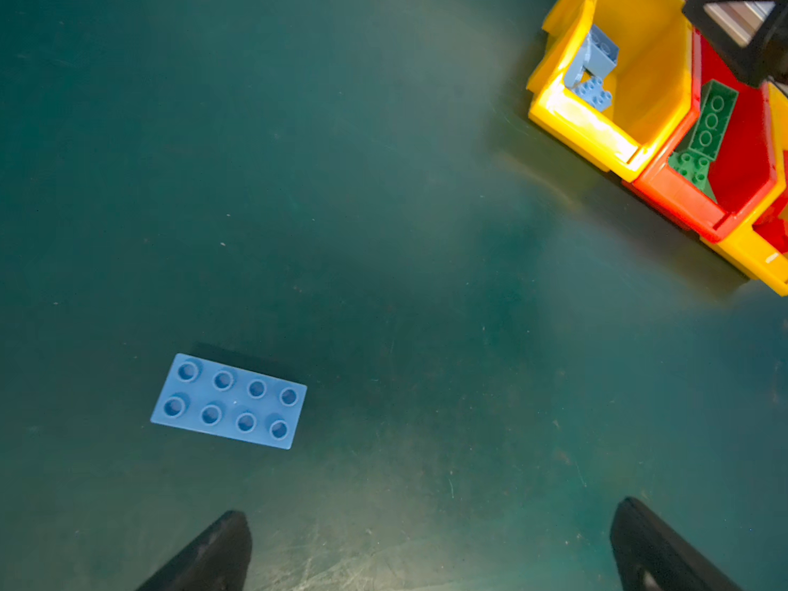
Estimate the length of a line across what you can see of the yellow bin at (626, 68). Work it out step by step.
Actual span: about 16.8 cm
Opposite edges: (549, 13), (687, 111)
Span in the image = sqrt((687 - 549)^2 + (111 - 13)^2) = 169 px
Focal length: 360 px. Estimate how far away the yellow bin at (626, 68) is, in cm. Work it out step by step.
Distance = focal length * actual span / span in the image = 360 * 16.8 / 169 = 35.8 cm
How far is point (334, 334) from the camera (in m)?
0.224
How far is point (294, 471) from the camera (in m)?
0.199
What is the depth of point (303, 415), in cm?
20.7
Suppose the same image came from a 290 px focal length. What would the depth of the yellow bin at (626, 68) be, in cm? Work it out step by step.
Distance = focal length * actual span / span in the image = 290 * 16.8 / 169 = 28.8 cm
